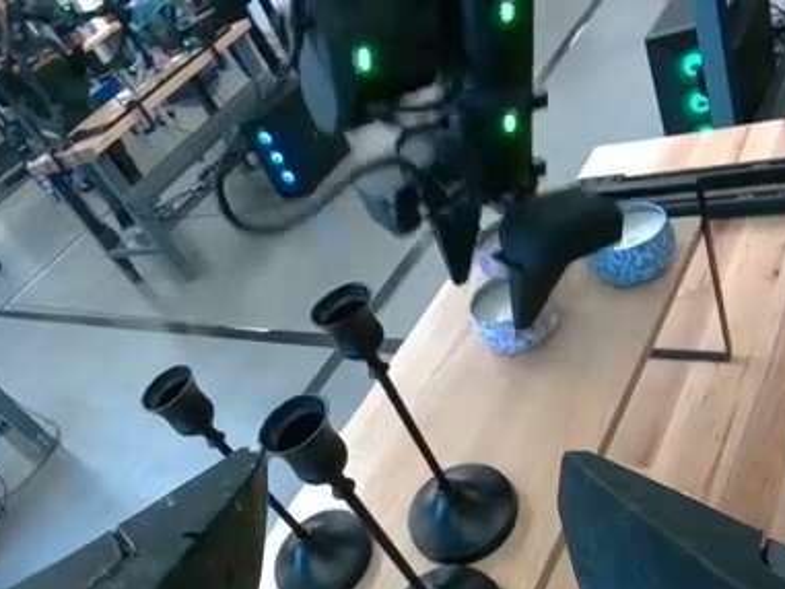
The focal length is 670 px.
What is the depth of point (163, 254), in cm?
369.7
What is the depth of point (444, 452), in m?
0.455
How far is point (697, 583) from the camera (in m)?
0.071
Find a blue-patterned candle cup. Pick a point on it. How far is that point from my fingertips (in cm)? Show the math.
Where the fingertips would meet: at (416, 493), depth ≈ 11.0 cm
Blue-patterned candle cup: at (627, 264), depth ≈ 47.1 cm
Ahead = object depth - fingertip depth = 47.1 - 11.0 = 36.1 cm
Right of the fingertips ≈ 18.3 cm
Down from the fingertips ≈ -9.9 cm
Total distance = sqrt(ahead^2 + right^2 + down^2) = sqrt(36.1^2 + 18.3^2 + (-9.9)^2) = 41.7 cm
